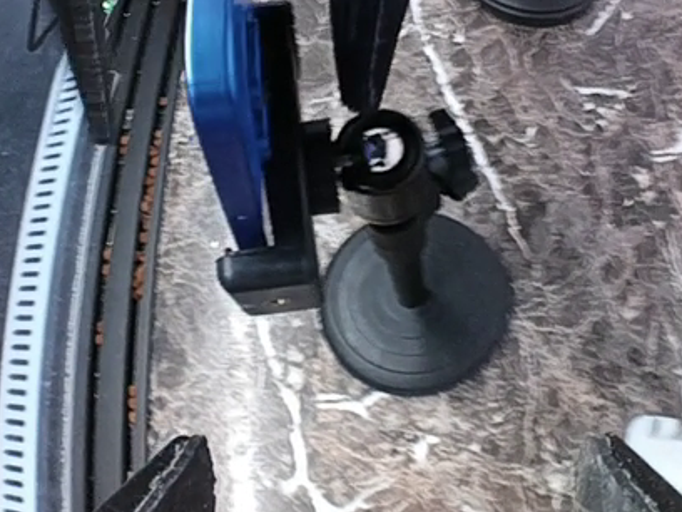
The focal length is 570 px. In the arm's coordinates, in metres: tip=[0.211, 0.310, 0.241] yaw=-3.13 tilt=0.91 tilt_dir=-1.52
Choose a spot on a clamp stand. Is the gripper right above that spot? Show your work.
Clamp stand: at (417, 307)
Going straight down, the gripper lands at: (417, 451)
Error right in the image ~ 0.002 m
Error up in the image ~ 0.082 m
Image right, in the arm's axes = (cos(yaw), sin(yaw)) = (cos(-3.13), sin(-3.13)) = (-1.000, -0.012)
Image up, in the arm's axes = (-sin(yaw), cos(yaw)) = (0.012, -1.000)
Move = error right * image right + error up * image up = 0.002 * (-1.000, -0.012) + 0.082 * (0.012, -1.000) = (-0.001, -0.082) m
Goal = tip + move = (0.211, 0.310) + (-0.001, -0.082) = (0.210, 0.228) m
Length of the move = sqrt((-0.001)**2 + (-0.082)**2) = 0.082 m
Lined up (within 0.02 m)? 0.082 >= 0.02, so no
